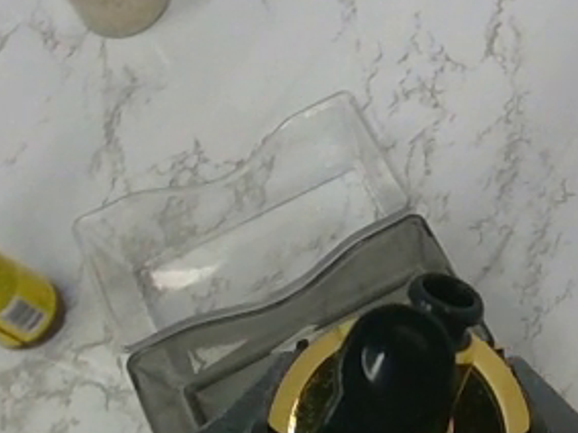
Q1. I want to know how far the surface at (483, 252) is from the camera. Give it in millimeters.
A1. 446 mm

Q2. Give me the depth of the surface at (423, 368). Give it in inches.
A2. 4.1 in

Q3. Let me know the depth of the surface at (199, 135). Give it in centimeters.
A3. 51.3 cm

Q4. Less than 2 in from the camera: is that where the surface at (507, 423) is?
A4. No

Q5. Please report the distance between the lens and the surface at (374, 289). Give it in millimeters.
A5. 446 mm

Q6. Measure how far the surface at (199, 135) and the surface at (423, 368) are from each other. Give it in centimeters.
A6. 42.2 cm

